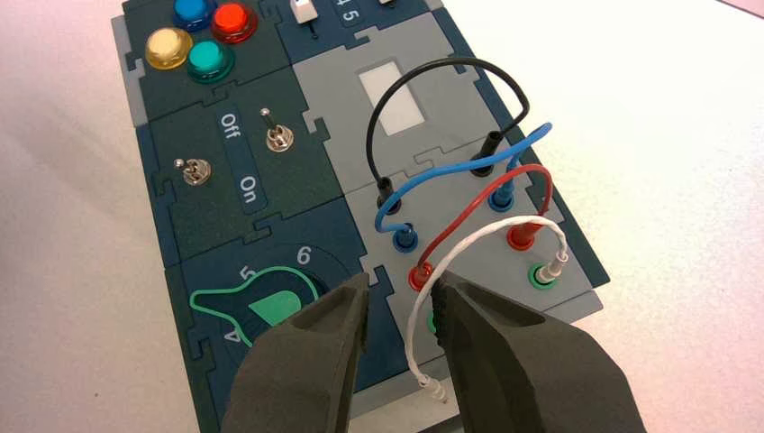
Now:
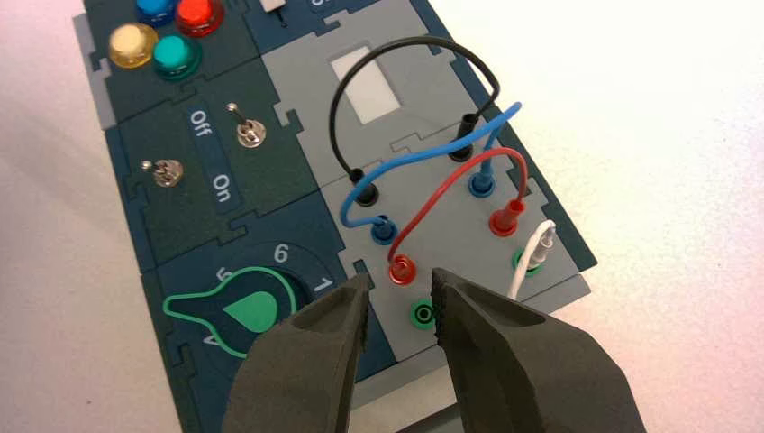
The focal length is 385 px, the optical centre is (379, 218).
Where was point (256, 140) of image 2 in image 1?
[284, 145]
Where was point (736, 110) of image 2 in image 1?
[742, 142]
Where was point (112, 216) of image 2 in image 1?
[130, 211]
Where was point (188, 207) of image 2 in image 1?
[215, 206]
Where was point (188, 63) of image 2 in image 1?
[221, 68]
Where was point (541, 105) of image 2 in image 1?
[555, 127]
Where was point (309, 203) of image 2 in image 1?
[333, 208]
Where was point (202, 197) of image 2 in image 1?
[229, 196]
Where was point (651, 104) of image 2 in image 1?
[661, 132]
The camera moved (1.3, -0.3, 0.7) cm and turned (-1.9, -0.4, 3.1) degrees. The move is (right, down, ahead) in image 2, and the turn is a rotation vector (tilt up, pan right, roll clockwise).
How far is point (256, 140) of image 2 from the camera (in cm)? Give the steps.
In image 1: (284, 145)
Lens distortion: small
With the camera's turn undone = (284, 145) rotated by (1.9, 0.4, -3.1) degrees = (282, 137)
Parallax in x = 282 - 256 = 26 px
Pixels from centre = 282 - 379 = -97 px
Depth = (focal length * move right - pixels from centre * move ahead) / parallax = (385 * 1.3 - (-97) * 0.7) / 26 = (500.5 - (-67.9)) / 26 = 568.4 / 26 = 21.9 cm
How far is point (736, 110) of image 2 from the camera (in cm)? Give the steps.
In image 1: (742, 142)
Lens distortion: small
With the camera's turn undone = (742, 142) rotated by (1.9, 0.4, -3.1) degrees = (745, 108)
Parallax in x = 745 - 736 = 9 px, too small to triangulate
Depth by eye: about 27.9 cm
